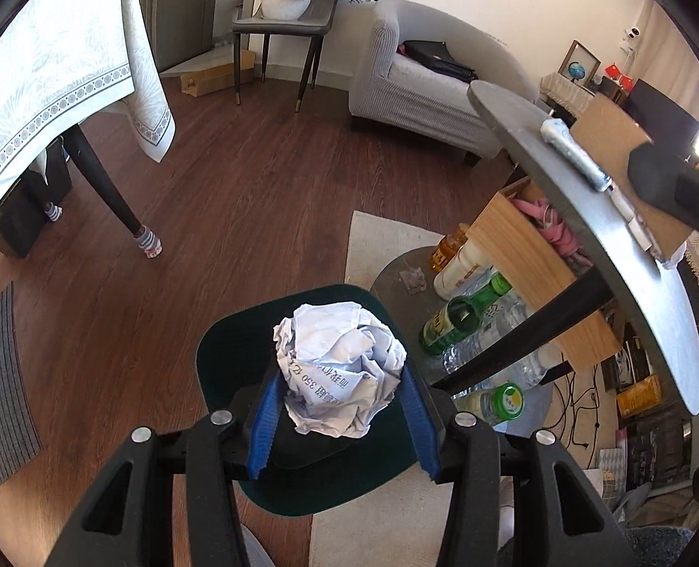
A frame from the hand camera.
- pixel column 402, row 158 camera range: 1059mm
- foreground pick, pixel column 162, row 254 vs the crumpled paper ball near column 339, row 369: The crumpled paper ball near column 339, row 369
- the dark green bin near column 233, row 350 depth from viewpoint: 327mm
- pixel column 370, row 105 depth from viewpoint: 949mm
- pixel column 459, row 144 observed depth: 1038mm
